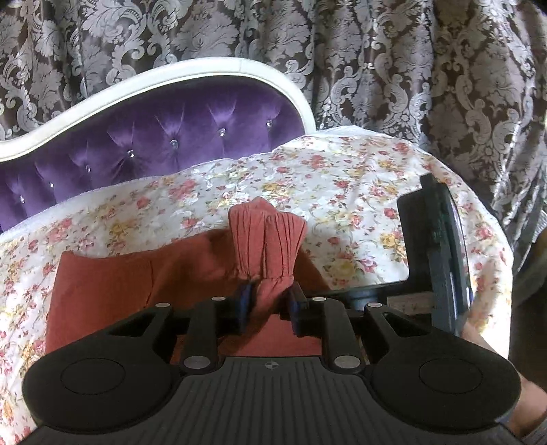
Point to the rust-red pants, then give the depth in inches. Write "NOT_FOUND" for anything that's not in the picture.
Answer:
144,274, 10 inches
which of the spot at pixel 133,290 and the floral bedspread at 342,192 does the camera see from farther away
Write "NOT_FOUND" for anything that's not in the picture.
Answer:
The floral bedspread at 342,192
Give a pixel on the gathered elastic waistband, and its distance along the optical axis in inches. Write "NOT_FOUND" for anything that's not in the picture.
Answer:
270,243, 6 inches
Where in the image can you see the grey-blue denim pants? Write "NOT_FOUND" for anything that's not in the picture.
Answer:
NOT_FOUND
